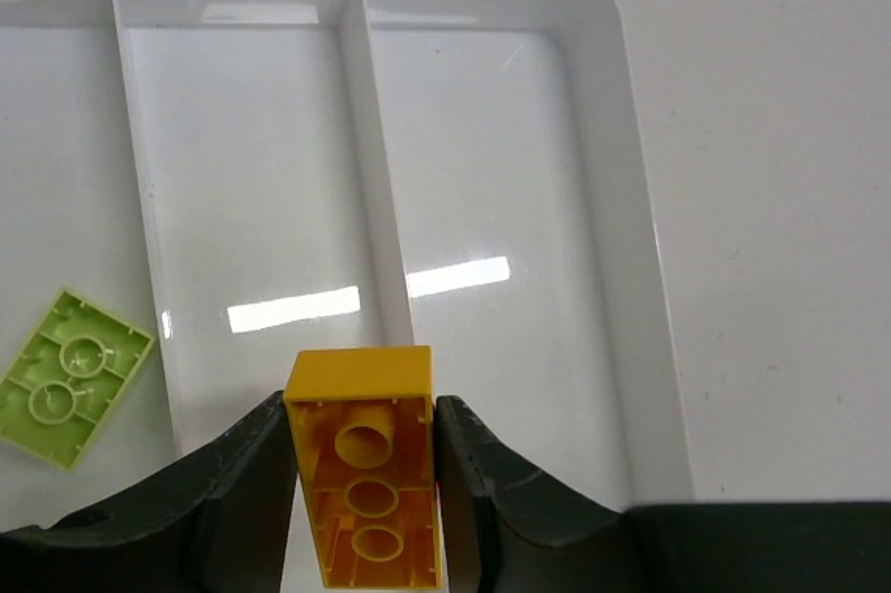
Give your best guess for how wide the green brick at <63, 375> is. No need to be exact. I'd say 3 cm.
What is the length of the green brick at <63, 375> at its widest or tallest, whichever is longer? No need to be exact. It comes to about 5 cm.
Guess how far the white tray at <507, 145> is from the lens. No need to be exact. I'd say 26 cm.
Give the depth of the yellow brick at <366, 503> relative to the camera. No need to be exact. 14 cm from the camera.
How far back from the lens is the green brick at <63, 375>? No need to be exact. About 18 cm from the camera.
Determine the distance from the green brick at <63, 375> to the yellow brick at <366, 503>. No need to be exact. About 11 cm.
